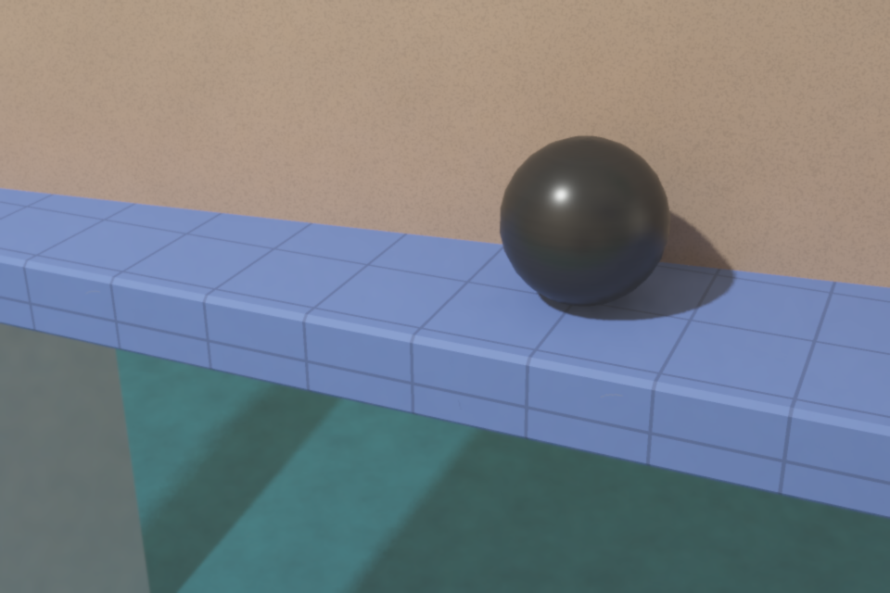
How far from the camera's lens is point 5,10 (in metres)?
0.479

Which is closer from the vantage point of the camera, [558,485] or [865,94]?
[865,94]

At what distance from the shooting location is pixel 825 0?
38.3 cm

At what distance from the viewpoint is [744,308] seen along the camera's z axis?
401mm

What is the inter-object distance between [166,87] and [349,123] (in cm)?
7.8

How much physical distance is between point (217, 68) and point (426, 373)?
0.159 metres

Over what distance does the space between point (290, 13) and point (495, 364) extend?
162 millimetres

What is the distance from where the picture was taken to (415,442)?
1.698 metres

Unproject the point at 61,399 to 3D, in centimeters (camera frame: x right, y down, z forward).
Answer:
(-37.1, 10.0, 114.6)

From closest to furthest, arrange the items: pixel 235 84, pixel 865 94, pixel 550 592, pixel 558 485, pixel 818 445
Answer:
pixel 818 445 → pixel 865 94 → pixel 235 84 → pixel 550 592 → pixel 558 485

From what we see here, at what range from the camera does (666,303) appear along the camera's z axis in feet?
1.327

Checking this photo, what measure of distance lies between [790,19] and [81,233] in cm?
27.7

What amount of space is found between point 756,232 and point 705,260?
0.070 ft

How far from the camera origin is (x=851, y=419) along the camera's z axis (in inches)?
13.16

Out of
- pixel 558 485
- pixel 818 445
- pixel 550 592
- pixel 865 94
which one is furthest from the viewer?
pixel 558 485

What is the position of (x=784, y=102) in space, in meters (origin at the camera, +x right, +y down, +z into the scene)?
(0.115, -0.066, 0.400)

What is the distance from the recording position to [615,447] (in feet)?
1.206

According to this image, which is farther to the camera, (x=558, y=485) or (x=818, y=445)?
(x=558, y=485)

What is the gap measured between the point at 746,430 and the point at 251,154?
0.748 ft

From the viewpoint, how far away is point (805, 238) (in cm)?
41.7

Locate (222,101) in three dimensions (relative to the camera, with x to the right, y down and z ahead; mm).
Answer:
(-87, -77, 465)

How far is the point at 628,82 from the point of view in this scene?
1.356 ft

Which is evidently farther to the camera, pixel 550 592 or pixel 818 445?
pixel 550 592
